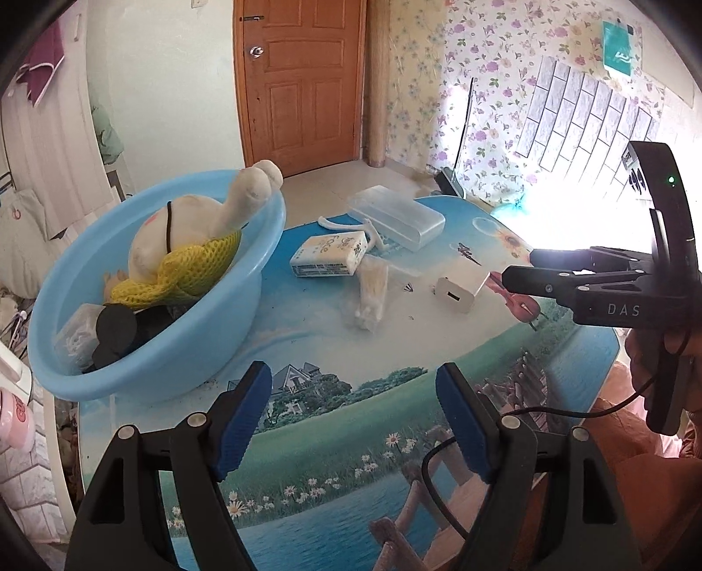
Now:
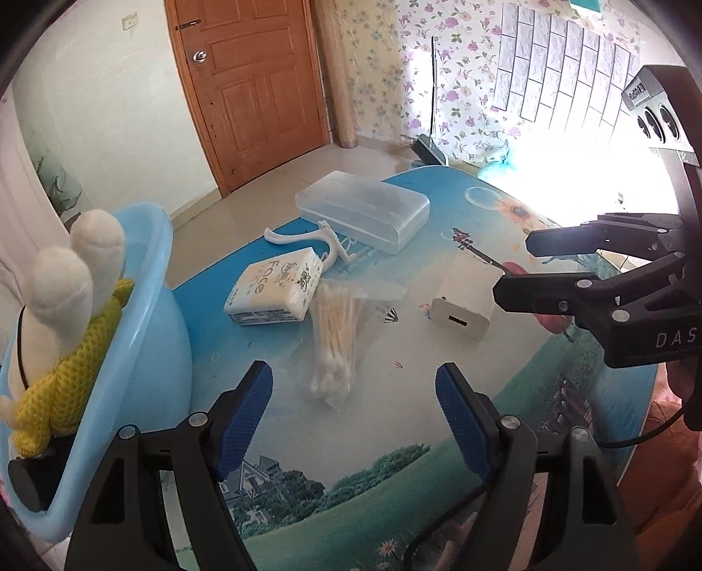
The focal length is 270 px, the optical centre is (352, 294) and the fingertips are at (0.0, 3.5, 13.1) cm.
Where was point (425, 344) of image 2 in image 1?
[430, 309]
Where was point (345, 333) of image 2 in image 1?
[380, 286]
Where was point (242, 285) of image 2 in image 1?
[307, 247]
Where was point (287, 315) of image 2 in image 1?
[343, 269]
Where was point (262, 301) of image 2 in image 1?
[327, 257]
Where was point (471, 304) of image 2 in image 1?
[465, 286]
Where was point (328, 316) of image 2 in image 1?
[370, 275]
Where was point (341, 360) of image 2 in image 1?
[376, 301]
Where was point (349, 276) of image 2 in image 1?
[382, 258]
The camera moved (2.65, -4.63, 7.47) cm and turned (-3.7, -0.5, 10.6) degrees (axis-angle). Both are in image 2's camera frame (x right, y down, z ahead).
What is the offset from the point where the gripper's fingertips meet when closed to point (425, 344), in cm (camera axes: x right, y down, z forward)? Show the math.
Same point in image 1: (430, 309)
Lens distortion: small
Without the rotation = (430, 309) rotated by (3.7, 0.5, -10.6) degrees = (432, 277)
Parallax in y = 277 − 344 = -67 px
Pixels from centre = 277 − 294 = -17 px
Depth = (focal length × move down − pixels from centre × move ahead) ÷ parallax = (270 × (-4.63) − (-17) × 7.47) ÷ (-67) = (-1250.1 − (-126.99)) ÷ (-67) = -1123.11 ÷ (-67) = 16.8 cm
Right of the camera ≈ 4.7 cm
Down from the camera ≈ 3.2 cm
From the fingertips = (right, down, depth) − fingertips = (4.7, 3.2, 16.8) − (0.0, 3.5, 13.1) = (4.7, -0.3, 3.7) cm
Between the fingers? no
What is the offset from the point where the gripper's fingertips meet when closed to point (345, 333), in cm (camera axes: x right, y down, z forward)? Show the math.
Same point in image 1: (380, 286)
Lens distortion: small
Without the rotation = (380, 286) rotated by (3.7, 0.5, -10.6) degrees = (379, 263)
Parallax in y = 263 − 333 = -70 px
Pixels from centre = 263 − 294 = -31 px
Depth = (focal length × move down − pixels from centre × move ahead) ÷ parallax = (270 × (-4.63) − (-31) × 7.47) ÷ (-70) = (-1250.1 − (-231.57)) ÷ (-70) = -1018.53 ÷ (-70) = 14.6 cm
Right of the camera = (x − centre x) × depth ÷ focal length = (345 − 352) × 14.6 ÷ 270 = -0.4 cm
Down from the camera = (y − centre y) × depth ÷ focal length = (333 − 294) × 14.6 ÷ 270 = 2.1 cm
From the fingertips = (right, down, depth) − fingertips = (-0.4, 2.1, 14.6) − (0.0, 3.5, 13.1) = (-0.4, -1.4, 1.5) cm
Between the fingers? no
